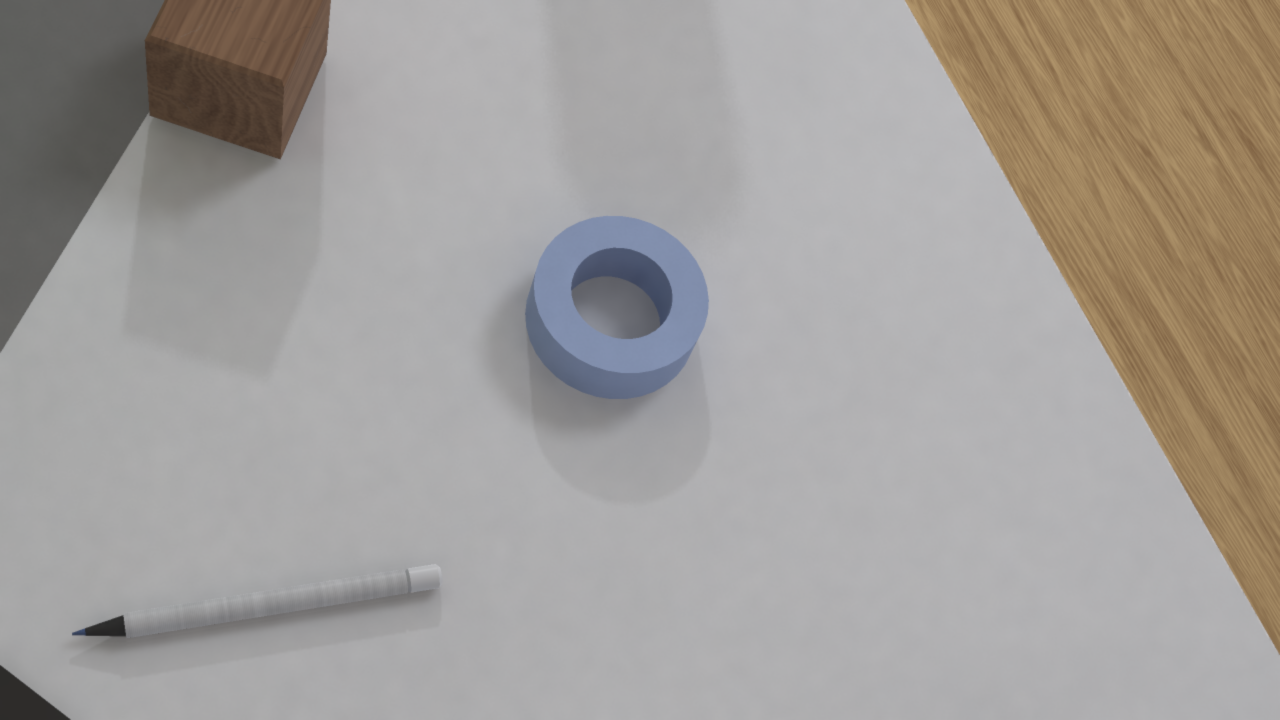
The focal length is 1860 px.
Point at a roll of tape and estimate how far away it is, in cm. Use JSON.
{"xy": [631, 262], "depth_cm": 58.9}
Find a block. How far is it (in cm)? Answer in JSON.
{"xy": [236, 67], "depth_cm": 55.5}
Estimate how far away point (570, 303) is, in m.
0.570
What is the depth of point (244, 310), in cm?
56.8
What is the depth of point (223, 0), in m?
0.563
